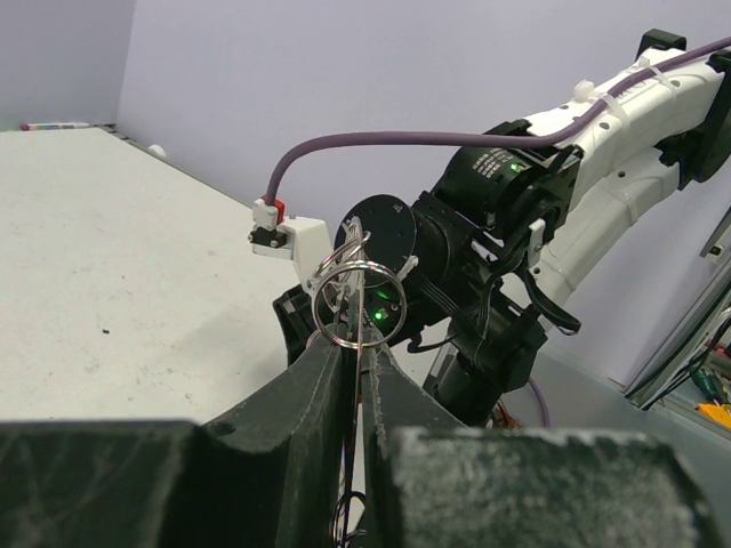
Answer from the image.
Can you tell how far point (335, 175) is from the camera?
32.7 in
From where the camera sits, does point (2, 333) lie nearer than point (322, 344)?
no
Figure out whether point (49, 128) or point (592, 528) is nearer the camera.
point (592, 528)
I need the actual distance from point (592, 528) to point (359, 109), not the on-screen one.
31.8 in
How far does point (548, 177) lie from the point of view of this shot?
12.6 in
